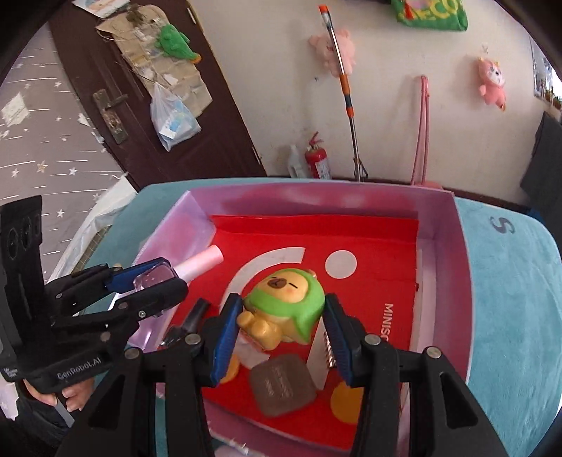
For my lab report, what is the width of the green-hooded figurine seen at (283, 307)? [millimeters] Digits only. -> 37
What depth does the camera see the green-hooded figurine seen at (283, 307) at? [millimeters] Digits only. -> 97
